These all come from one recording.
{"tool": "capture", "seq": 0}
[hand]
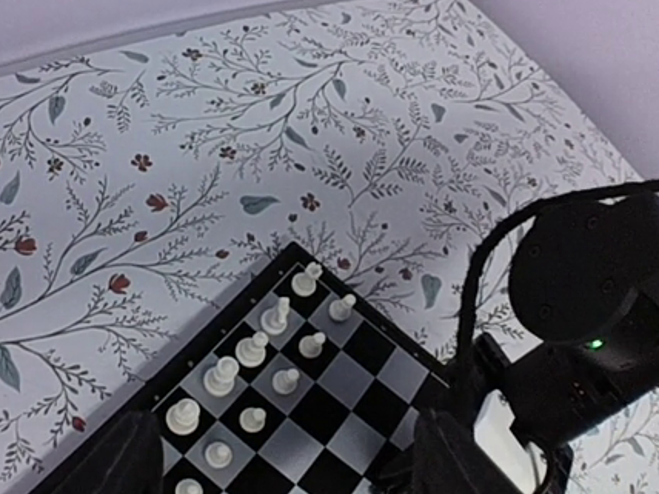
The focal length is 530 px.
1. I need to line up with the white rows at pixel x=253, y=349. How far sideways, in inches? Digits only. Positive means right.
-0.9
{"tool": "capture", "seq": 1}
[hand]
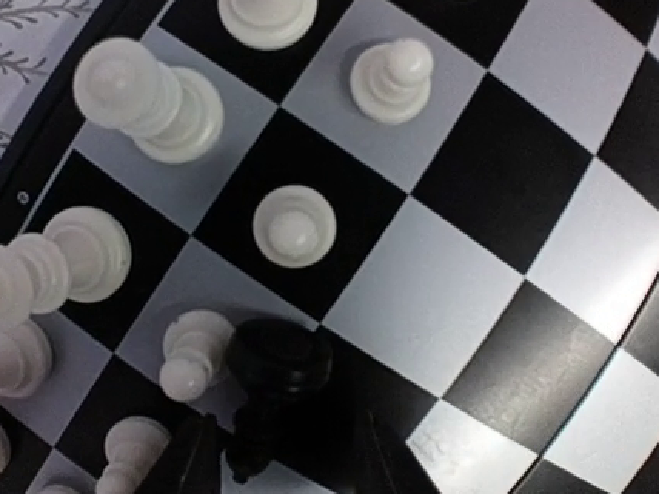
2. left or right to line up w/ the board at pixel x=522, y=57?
right
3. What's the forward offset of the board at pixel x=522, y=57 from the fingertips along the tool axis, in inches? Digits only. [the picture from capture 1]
1.7
